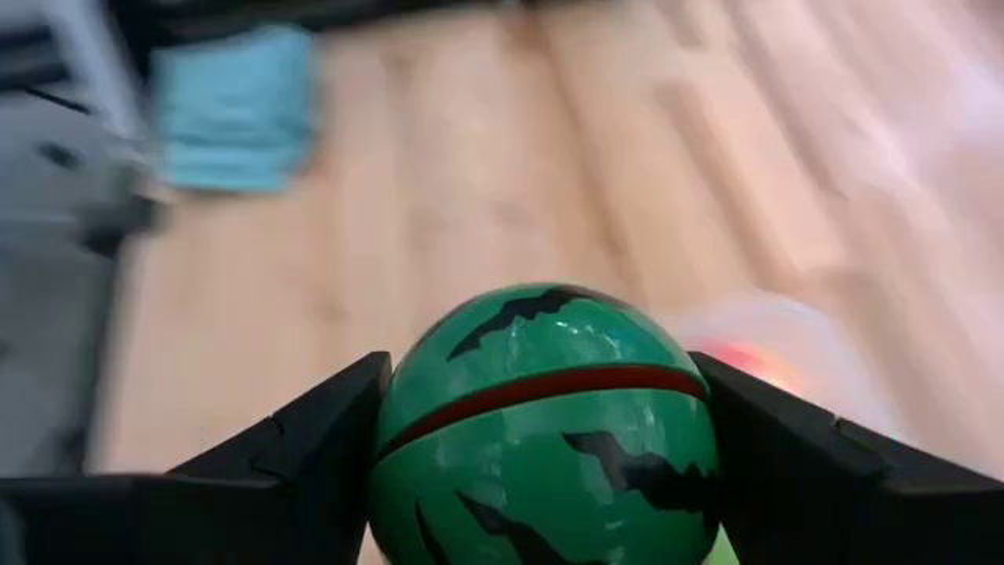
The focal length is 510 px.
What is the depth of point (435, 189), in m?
0.359
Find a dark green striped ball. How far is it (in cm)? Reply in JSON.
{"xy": [548, 424], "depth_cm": 7.1}
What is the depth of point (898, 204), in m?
0.325
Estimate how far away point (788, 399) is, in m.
0.083
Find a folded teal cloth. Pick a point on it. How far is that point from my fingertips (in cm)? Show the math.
Where the fingertips would meet: at (547, 373), depth ≈ 10.9 cm
Folded teal cloth: at (236, 110), depth ≈ 37.9 cm
Forward = object depth - fingertip depth = 37.9 - 10.9 = 27.0 cm
Right of the fingertips ≈ -20.6 cm
Down from the fingertips ≈ -14.9 cm
Total distance = √(forward² + right² + down²) = √(27.0² + (-20.6)² + (-14.9)²) = 37.1 cm
